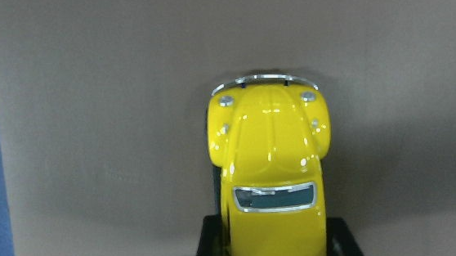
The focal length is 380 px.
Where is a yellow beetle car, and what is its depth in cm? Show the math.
Pixel: (268, 120)
Endpoints: (220, 186), (323, 186)
Span in pixels = 323 − 220 = 103 px
Real span ≈ 3.6 cm
Distance from the camera = focal length × real span ÷ span in pixels = 380 × 3.6 ÷ 103 = 13.3 cm
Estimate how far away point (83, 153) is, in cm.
15.7
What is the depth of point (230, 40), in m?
0.15
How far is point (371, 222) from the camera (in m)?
0.17
